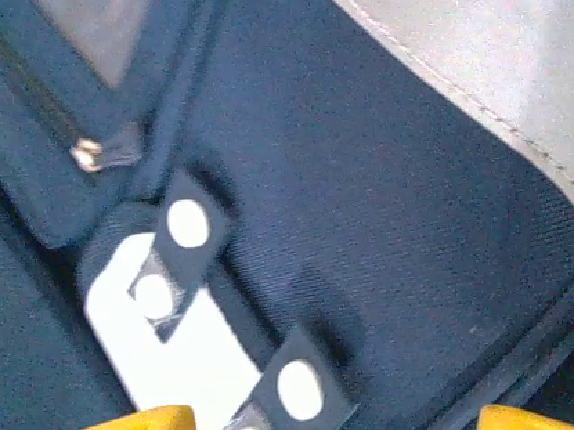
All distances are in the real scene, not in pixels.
**How distant is pixel <35, 71> from pixel <298, 414>?**
roughly 18.0 centimetres

**In the actual world, pixel <259, 372> is how far from pixel <535, 387>?**
roughly 7.4 centimetres

**Where along the depth axis is pixel <42, 212>, counting from the camera?**
roughly 22.7 centimetres

**How far would I have to move to get from pixel <202, 85> to pixel <42, 212> in a straight line?**
roughly 10.0 centimetres

**Estimate the camera's range to pixel <298, 414>.**
roughly 14.0 centimetres

**Please compare pixel <202, 85> and pixel <104, 50> and say which is nearer to the camera.**
pixel <202, 85>

**What's the camera depth reading for pixel <259, 372>?**
roughly 15.3 centimetres

**Work out how far pixel <35, 71> is from the camera's viewpoint.**
roughly 23.4 centimetres

